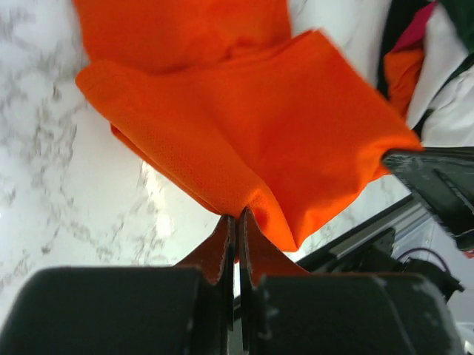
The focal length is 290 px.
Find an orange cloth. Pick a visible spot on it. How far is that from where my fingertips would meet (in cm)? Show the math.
Where the fingertips would meet: at (237, 215), depth: about 14.9 cm
Orange cloth: at (404, 64), depth: about 38.1 cm
Ahead = object depth - fingertip depth = 38.1 - 14.9 = 23.2 cm
Right of the fingertips: about 21.8 cm
Down from the fingertips: about -17.0 cm
Straight-line distance = sqrt(ahead^2 + right^2 + down^2) = sqrt(23.2^2 + 21.8^2 + (-17.0)^2) = 36.1 cm
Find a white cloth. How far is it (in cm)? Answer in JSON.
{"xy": [445, 52], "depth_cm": 36.3}
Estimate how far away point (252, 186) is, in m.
0.14
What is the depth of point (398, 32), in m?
0.40
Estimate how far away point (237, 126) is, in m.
0.25
